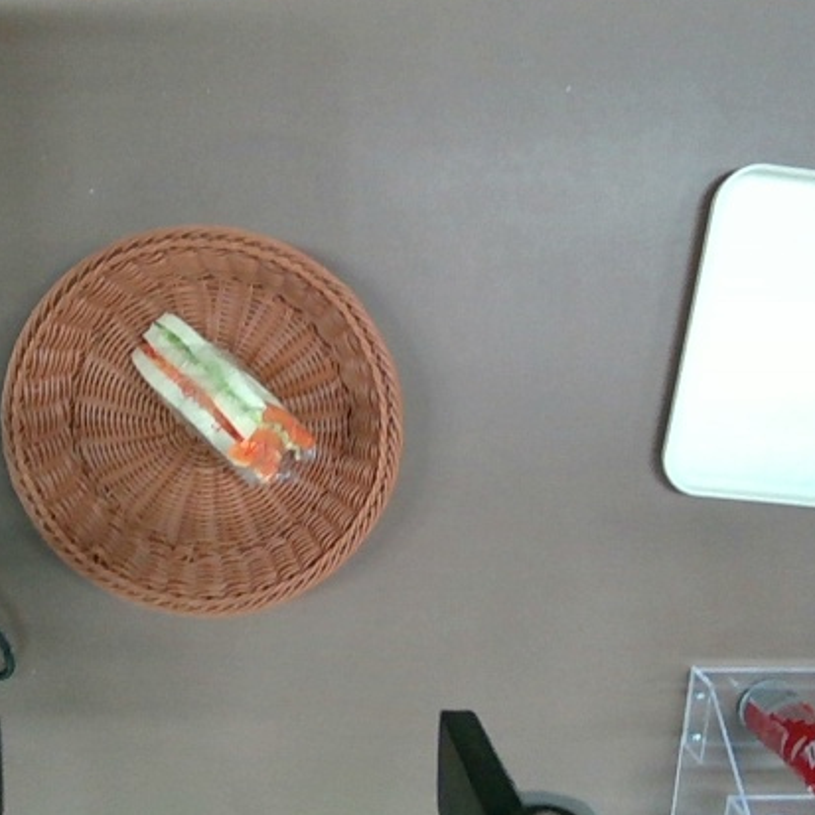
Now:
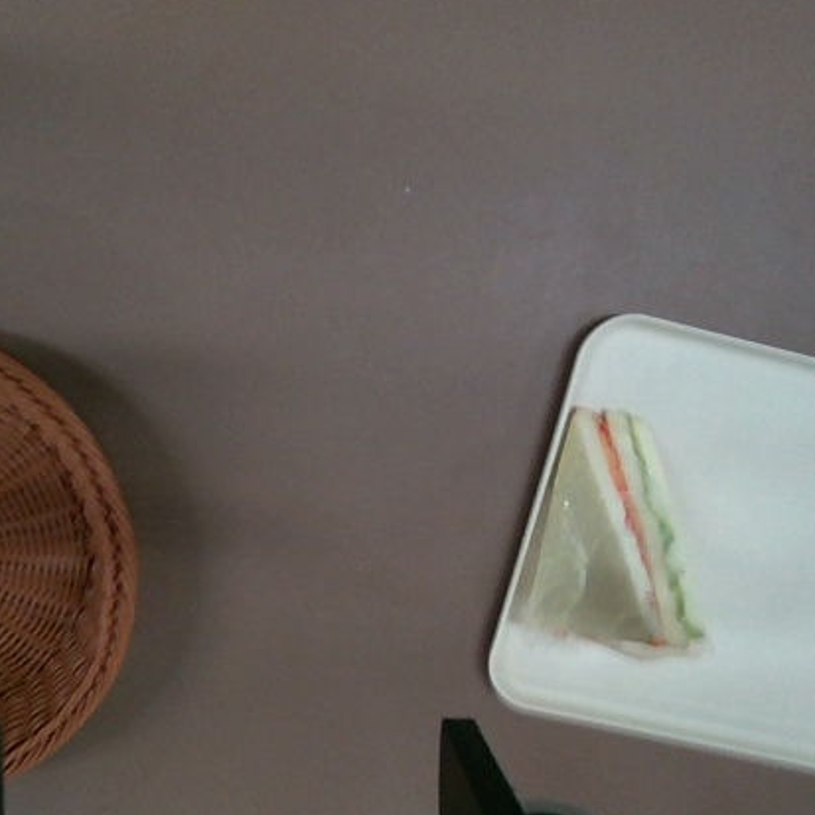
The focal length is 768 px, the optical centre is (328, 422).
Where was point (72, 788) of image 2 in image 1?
[339, 606]
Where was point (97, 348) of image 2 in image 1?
[336, 243]
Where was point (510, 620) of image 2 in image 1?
[675, 425]
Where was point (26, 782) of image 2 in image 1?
[303, 606]
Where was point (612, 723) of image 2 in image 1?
[762, 500]
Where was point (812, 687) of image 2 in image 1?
out of view
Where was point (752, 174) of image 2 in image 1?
out of view
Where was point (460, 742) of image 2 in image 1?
on the gripper
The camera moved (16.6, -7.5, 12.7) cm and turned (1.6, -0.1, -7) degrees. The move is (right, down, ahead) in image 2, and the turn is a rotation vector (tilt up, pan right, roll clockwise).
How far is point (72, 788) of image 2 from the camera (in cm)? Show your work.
Same point in image 1: (339, 606)
Lens distortion: small
Corrected for the turn = (339, 606) rotated by (-1.6, 0.1, 7) degrees = (316, 629)
Parallax in x = 316 − 72 = 244 px
Pixels from centre = 316 − 328 = -12 px
Depth = (focal length × move right − pixels from centre × move ahead) ÷ parallax = (768 × 16.6 − (-12) × 12.7) ÷ 244 = (12748.8 − (-152.4)) ÷ 244 = 12901.2 ÷ 244 = 52.9 cm
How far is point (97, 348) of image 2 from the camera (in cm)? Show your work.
Same point in image 1: (336, 243)
Lens distortion: small
Corrected for the turn = (336, 243) rotated by (-1.6, 0.1, 7) degrees = (358, 268)
Parallax in x = 358 − 97 = 261 px
Pixels from centre = 358 − 328 = 30 px
Depth = (focal length × move right − pixels from centre × move ahead) ÷ parallax = (768 × 16.6 − 30 × 12.7) ÷ 261 = (12748.8 − 381) ÷ 261 = 12367.8 ÷ 261 = 47.4 cm
